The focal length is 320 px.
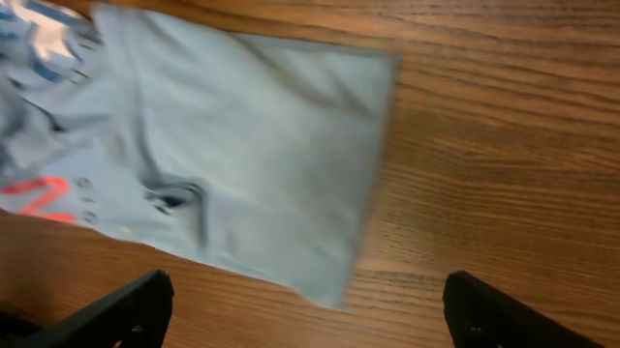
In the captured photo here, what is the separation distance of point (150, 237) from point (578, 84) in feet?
1.09

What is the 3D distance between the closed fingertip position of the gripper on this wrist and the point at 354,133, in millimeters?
135

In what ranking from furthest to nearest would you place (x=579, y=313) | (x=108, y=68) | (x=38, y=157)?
(x=38, y=157) → (x=108, y=68) → (x=579, y=313)

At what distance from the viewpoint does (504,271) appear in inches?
8.37

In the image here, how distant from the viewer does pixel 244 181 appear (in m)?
0.24

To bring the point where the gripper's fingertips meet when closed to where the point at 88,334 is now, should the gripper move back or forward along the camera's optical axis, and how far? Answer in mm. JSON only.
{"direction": "back", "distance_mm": 34}

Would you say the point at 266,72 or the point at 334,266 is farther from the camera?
the point at 334,266

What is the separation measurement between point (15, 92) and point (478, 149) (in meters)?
0.38

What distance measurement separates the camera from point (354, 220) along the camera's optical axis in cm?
23.0

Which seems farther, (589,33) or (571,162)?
(571,162)

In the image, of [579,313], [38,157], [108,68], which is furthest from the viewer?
[38,157]

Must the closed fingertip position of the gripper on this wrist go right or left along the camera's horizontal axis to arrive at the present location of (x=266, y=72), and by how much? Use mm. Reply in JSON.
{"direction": "left", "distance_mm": 27}

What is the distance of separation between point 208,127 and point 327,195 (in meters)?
0.10

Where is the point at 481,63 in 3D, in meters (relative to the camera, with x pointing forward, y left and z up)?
(0.179, -0.100, 0.063)

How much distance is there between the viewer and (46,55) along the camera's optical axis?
0.26 meters

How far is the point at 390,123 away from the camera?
202 mm

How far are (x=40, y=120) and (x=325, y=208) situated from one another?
0.27 m

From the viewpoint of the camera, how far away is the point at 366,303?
0.817ft

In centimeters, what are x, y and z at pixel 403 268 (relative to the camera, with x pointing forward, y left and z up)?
(23.2, -7.1, -7.1)

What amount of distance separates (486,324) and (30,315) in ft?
1.67

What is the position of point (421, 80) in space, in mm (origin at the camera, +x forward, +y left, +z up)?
(190, -70, 56)

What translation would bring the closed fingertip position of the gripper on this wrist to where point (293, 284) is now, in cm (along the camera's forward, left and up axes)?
(16.7, 1.2, -5.9)

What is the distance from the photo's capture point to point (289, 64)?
0.21 meters

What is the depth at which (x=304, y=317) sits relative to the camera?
0.27m

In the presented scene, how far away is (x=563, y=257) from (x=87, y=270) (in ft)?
1.37

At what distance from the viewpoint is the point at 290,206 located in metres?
0.24

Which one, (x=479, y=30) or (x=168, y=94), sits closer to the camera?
(x=479, y=30)
